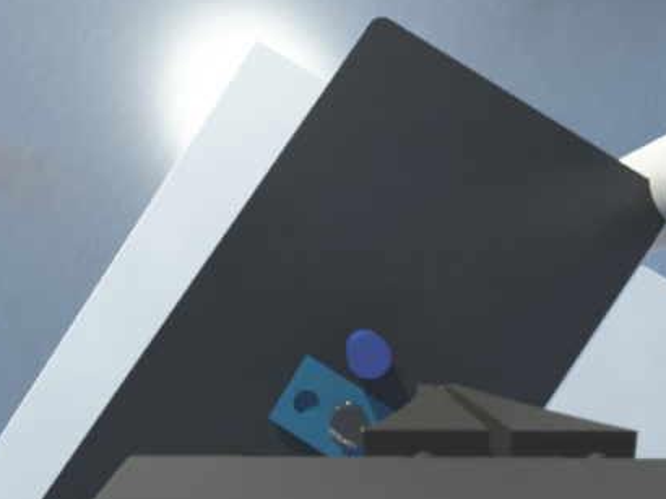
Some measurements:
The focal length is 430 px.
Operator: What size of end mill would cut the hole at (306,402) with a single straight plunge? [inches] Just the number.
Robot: 0.7
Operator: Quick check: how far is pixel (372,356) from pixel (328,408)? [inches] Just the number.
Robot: 2.6
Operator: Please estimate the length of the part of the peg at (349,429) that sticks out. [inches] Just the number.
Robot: 0.9
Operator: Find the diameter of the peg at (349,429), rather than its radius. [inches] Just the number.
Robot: 1.0
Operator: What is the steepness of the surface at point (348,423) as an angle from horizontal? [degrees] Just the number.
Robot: 0
